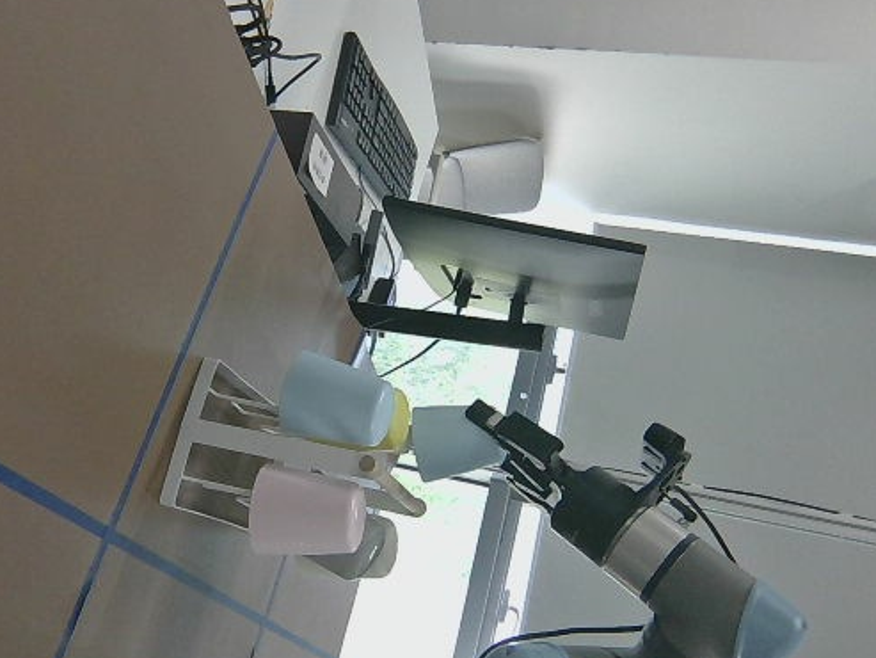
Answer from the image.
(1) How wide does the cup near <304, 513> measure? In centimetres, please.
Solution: 6.5 centimetres
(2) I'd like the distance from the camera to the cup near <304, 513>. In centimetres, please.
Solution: 65.9 centimetres
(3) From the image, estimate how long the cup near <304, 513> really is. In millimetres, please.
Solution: 92 millimetres
